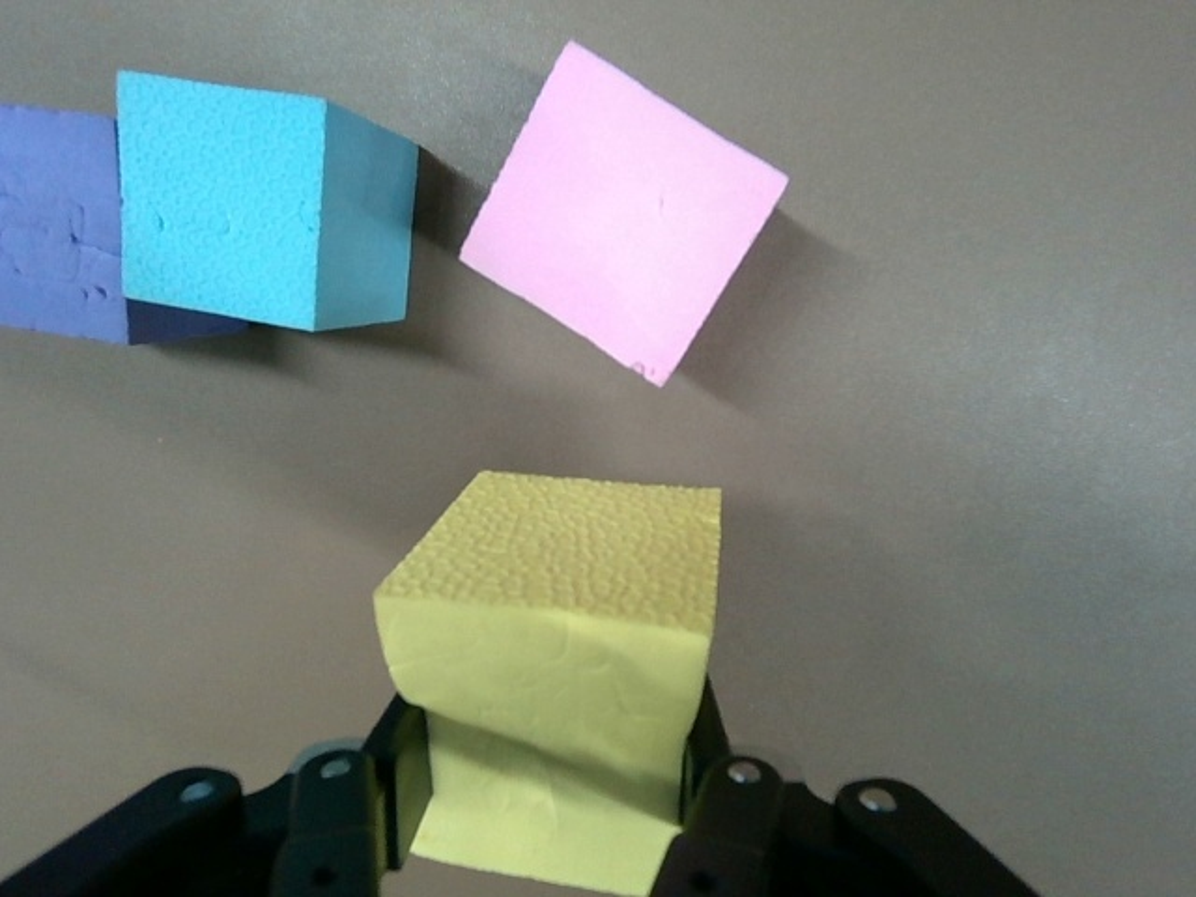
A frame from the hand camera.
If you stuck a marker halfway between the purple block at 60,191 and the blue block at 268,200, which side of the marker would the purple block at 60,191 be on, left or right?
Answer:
Left.
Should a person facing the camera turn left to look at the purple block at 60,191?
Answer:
No.
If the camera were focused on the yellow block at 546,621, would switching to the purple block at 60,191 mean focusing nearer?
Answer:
No.
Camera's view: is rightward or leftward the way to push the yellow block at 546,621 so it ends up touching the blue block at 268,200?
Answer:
Leftward.
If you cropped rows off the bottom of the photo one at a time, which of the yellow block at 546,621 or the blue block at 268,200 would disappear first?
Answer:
The yellow block.
